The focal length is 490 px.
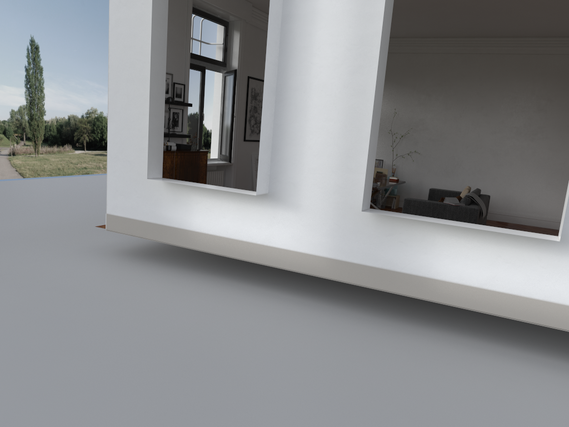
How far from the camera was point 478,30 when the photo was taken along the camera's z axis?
10.2 meters

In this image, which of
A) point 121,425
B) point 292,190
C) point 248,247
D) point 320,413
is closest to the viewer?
point 121,425

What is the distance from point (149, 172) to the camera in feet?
21.1

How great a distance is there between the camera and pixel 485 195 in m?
10.1

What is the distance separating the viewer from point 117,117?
6886 millimetres

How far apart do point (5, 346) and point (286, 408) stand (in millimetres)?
2554

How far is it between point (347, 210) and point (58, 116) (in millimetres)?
7303

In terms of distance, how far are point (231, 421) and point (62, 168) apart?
852 cm

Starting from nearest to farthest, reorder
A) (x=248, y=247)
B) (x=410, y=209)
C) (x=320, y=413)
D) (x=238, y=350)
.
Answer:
1. (x=320, y=413)
2. (x=238, y=350)
3. (x=248, y=247)
4. (x=410, y=209)

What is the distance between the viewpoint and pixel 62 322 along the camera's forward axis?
4910 millimetres

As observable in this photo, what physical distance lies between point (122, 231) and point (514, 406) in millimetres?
5429

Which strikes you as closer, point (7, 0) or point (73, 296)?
point (73, 296)

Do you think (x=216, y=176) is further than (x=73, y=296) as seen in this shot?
Yes

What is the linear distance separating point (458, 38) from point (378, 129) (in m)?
7.24

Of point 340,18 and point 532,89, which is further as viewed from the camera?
point 532,89

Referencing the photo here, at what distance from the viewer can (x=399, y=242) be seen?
5.35m

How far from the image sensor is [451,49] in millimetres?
11182

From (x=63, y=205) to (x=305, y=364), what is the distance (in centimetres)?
844

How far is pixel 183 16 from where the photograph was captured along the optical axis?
8052 mm

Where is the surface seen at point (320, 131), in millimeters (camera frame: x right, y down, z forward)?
(412, -1050, 5578)

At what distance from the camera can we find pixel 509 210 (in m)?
11.1

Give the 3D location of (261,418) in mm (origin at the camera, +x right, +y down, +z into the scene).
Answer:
(-163, 1405, 3568)

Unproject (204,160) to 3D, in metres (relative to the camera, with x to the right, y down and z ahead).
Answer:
(-1.32, -1.04, 8.11)
